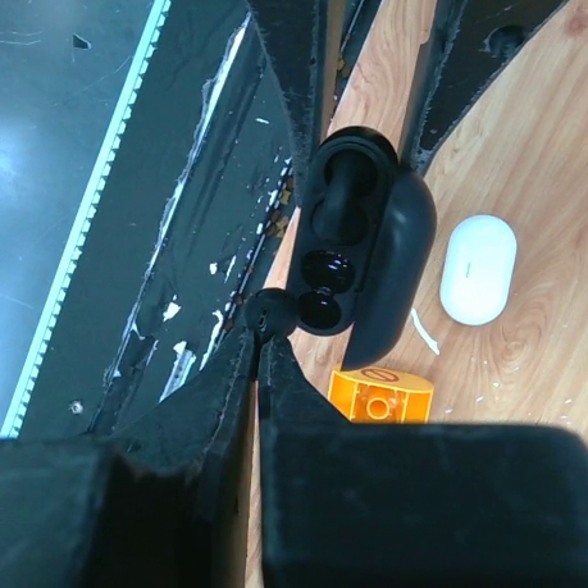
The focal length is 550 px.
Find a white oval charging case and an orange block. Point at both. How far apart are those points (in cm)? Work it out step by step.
White oval charging case: at (481, 255), depth ≈ 32.6 cm
Orange block: at (379, 395), depth ≈ 33.0 cm
Difference across the image ≈ 10.3 cm
Depth difference = 33.0 − 32.6 = 0.4 cm
Distance = √(difference across the image² + depth difference²) = √(10.3² + 0.4²) = 10.3 cm
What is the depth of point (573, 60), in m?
0.328
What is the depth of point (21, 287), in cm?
40.9
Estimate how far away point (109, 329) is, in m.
0.398
